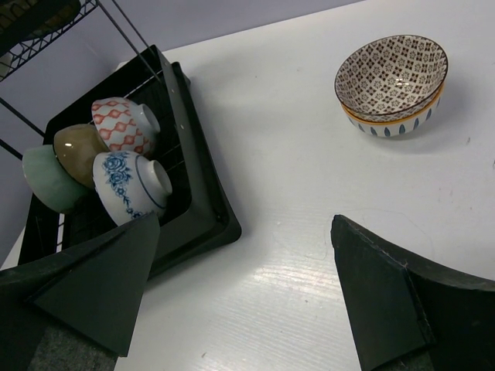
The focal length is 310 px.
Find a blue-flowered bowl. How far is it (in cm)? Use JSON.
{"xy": [128, 185], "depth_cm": 34.0}
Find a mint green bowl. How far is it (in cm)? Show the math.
Location: (42, 178)
Edges: (27, 150), (73, 207)
Size in the image = √((73 − 27)² + (207 − 150)²) = 73 px
Actual size ≈ 10.5 cm
Distance from the camera = focal length × actual size ÷ size in the image = 310 × 10.5 ÷ 73 = 44.6 cm
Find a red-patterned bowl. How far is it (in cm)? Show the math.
Location: (120, 124)
Edges: (93, 120), (159, 130)
Size in the image = √((159 − 93)² + (130 − 120)²) = 67 px
Actual size ≈ 9.3 cm
Distance from the camera = focal length × actual size ÷ size in the image = 310 × 9.3 ÷ 67 = 43.0 cm
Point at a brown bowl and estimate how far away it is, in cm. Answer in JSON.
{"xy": [77, 143], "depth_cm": 43.5}
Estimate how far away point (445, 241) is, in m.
0.296
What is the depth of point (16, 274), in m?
0.074
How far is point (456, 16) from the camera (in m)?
0.415
